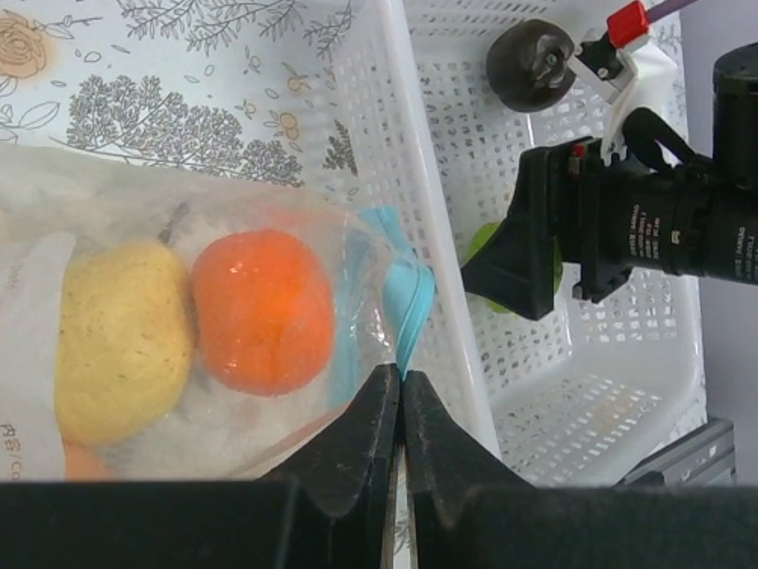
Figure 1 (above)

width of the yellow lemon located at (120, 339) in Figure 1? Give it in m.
0.049
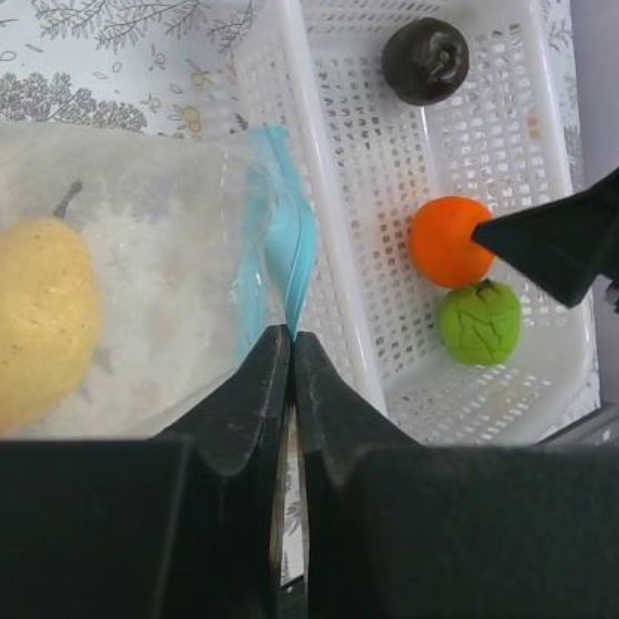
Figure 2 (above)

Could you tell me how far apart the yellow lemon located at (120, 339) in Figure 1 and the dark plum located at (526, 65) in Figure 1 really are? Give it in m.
0.333
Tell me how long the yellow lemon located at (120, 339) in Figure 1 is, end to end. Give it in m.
0.080
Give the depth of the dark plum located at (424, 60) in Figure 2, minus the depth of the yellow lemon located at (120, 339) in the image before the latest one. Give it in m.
0.208
